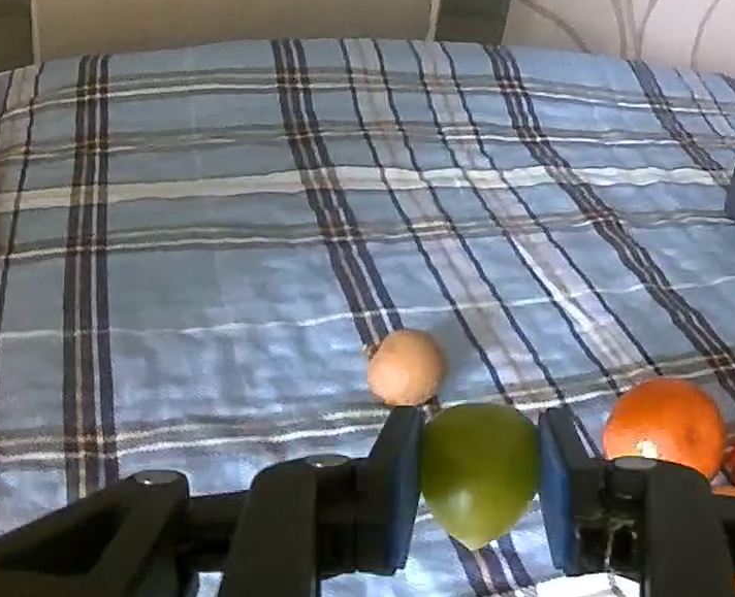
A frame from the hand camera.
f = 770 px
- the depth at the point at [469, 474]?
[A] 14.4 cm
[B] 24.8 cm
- A
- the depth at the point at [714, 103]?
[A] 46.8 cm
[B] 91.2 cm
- A
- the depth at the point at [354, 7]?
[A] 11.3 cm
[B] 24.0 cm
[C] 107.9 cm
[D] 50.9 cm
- D
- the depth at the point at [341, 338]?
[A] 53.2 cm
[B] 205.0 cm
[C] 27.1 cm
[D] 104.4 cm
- C
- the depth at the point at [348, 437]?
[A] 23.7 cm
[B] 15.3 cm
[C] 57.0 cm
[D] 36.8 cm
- A
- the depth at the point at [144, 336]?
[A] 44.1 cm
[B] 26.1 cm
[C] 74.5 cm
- B
